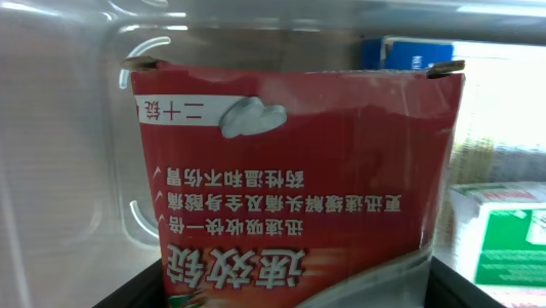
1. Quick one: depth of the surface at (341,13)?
That's 15.0 cm.
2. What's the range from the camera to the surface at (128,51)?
14.9 cm from the camera.
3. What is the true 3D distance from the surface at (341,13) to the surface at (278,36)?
Just about 3.1 cm.
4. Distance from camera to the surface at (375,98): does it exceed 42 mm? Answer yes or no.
yes
